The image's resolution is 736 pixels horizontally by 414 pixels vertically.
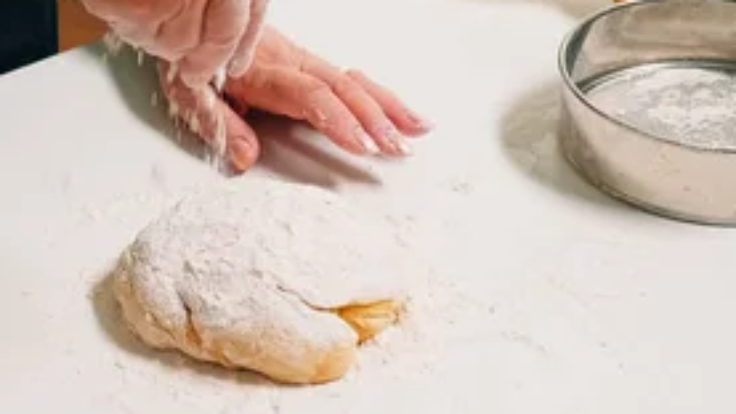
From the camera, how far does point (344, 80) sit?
99cm

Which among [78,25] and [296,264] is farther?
[78,25]

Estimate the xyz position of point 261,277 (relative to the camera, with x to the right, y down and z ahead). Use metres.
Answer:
(-0.05, 0.04, 0.82)

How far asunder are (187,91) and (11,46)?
0.24 metres

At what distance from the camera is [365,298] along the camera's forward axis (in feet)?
2.72

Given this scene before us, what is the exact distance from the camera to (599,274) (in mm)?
895

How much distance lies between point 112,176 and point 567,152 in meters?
0.27

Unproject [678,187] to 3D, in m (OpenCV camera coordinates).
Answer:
(0.17, -0.01, 0.93)

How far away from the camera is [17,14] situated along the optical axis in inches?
45.4

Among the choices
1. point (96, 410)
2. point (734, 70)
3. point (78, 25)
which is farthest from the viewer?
point (78, 25)

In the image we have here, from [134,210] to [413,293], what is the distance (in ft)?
0.58

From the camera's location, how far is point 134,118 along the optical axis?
1.01 metres

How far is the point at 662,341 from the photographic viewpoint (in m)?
0.85

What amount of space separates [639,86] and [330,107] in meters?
0.20

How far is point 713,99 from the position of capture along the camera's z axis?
3.37ft

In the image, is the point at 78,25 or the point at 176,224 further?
the point at 78,25

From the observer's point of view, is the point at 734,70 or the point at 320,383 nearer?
the point at 320,383

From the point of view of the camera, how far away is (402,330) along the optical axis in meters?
0.84

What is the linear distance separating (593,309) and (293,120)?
0.25 meters

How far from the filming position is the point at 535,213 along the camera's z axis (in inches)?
37.1

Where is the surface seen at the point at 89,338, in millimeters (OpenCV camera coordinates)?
(-144, 68, 825)

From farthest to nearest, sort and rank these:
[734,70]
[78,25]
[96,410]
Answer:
[78,25]
[734,70]
[96,410]

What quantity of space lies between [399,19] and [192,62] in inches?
13.4
